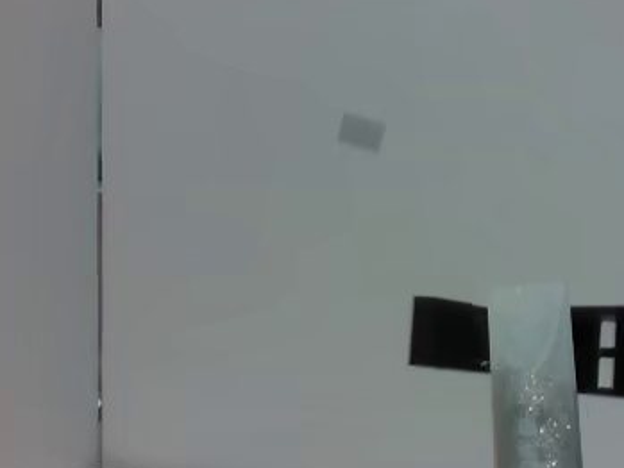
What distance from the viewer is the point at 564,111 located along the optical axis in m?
0.703

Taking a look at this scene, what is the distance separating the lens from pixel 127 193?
2.631ft

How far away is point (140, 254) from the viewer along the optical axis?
0.805 meters

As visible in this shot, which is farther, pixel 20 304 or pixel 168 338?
pixel 168 338

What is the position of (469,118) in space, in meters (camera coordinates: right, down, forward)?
(0.104, -0.076, 0.722)

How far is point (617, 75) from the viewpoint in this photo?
2.265 ft

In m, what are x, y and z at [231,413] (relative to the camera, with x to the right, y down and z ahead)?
(-0.059, 0.133, 0.799)

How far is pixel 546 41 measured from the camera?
702 mm

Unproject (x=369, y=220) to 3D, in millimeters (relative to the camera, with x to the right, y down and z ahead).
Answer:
(39, -9, 751)

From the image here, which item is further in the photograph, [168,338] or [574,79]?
[168,338]

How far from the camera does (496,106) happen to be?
716 millimetres

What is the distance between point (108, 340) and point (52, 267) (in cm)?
9.0

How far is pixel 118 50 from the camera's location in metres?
0.789

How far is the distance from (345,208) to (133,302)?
0.597ft

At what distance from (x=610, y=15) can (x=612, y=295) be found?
17.7 centimetres

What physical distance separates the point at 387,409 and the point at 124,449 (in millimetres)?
212

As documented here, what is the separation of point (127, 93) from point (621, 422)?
0.411 m

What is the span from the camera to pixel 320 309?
0.769 metres

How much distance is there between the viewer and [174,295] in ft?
2.630

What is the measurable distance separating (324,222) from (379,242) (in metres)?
0.042
